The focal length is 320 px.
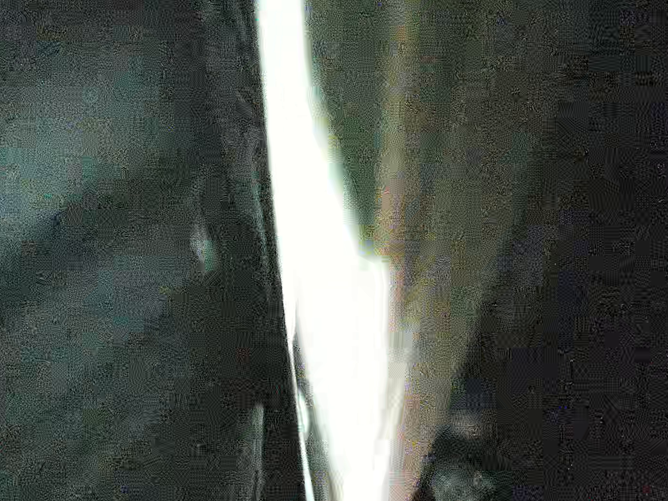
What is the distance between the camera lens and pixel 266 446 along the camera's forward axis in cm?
13.1

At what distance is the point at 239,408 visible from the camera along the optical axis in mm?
110

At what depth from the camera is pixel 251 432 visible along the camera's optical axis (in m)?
0.08

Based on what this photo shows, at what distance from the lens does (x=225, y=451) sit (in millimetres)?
74

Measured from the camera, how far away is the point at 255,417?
0.09 m

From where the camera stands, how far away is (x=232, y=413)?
0.11 metres

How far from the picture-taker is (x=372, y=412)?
0.308 ft

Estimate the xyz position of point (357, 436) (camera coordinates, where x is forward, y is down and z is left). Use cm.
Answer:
(10.5, 5.4, -0.7)

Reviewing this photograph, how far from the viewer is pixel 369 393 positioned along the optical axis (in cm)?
9.3

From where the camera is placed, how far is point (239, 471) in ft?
0.23
